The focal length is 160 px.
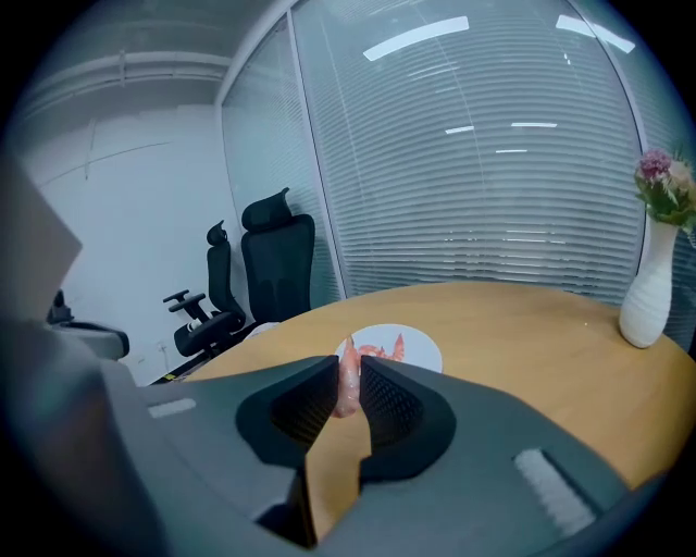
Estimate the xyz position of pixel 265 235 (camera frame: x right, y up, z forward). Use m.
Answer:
(-0.425, 0.205, 0.766)

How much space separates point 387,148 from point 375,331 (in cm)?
51.7

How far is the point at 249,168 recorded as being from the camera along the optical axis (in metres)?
0.892

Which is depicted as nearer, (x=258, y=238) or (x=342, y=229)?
(x=342, y=229)

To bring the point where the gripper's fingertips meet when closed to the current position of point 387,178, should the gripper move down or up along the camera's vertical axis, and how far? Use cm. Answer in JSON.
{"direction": "up", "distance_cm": 36.0}

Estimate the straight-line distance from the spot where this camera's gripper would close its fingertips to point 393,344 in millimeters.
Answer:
164

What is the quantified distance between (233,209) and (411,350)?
1.717 metres

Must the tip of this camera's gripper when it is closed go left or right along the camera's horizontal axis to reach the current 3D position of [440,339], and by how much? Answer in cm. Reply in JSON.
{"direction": "right", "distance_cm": 15.6}

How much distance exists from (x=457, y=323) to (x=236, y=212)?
5.647 feet

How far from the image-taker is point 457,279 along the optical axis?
0.454 metres

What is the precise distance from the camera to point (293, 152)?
63.3 centimetres

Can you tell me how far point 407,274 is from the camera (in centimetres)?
55.8

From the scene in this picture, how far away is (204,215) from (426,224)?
1.731 meters

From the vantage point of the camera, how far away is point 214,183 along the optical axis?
1123 mm

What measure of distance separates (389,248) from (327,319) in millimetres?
336

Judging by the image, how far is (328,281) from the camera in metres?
0.793

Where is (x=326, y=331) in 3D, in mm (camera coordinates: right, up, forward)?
(-47, -113, 324)

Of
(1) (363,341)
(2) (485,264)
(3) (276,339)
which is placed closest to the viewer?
(1) (363,341)

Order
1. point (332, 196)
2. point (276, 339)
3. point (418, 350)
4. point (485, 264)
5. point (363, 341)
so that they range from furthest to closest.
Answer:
1. point (332, 196)
2. point (485, 264)
3. point (276, 339)
4. point (363, 341)
5. point (418, 350)

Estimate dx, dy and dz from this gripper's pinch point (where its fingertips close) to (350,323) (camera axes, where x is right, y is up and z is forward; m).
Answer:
(0.009, -0.047, 0.227)

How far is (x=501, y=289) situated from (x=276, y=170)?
3.475ft

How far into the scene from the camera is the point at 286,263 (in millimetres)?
720

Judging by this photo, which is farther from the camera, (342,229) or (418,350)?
(342,229)

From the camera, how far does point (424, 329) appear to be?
10.73 inches

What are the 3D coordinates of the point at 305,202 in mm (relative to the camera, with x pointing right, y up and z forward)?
(-207, 338, 708)

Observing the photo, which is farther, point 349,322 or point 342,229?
point 342,229

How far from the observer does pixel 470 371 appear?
0.170m
